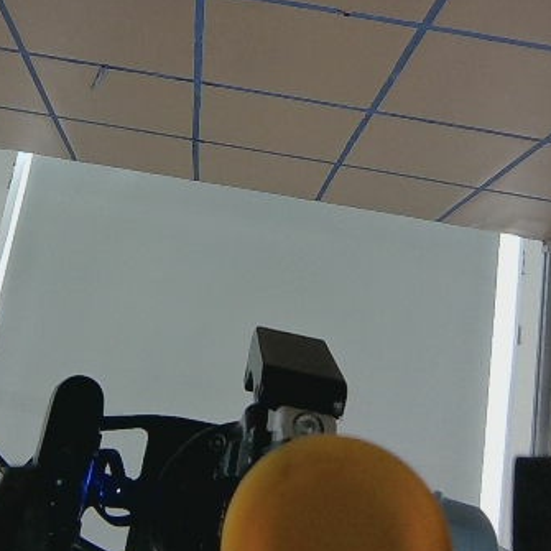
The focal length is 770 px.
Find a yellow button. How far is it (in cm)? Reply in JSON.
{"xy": [331, 517], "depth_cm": 15.9}
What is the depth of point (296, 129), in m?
1.14
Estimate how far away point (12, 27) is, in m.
0.96
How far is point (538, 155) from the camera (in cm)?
109.2
